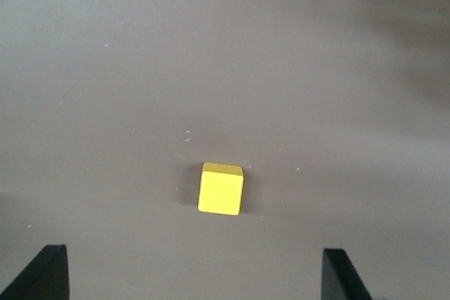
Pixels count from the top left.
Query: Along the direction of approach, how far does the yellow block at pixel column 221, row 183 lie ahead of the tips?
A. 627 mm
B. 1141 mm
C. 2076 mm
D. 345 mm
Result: D. 345 mm
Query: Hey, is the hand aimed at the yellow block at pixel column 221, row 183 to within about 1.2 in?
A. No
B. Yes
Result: A. No
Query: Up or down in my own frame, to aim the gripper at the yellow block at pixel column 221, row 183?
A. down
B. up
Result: A. down
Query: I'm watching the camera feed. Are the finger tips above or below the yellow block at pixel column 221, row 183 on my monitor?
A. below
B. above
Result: A. below
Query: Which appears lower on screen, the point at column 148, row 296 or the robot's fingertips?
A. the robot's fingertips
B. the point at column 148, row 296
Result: B. the point at column 148, row 296
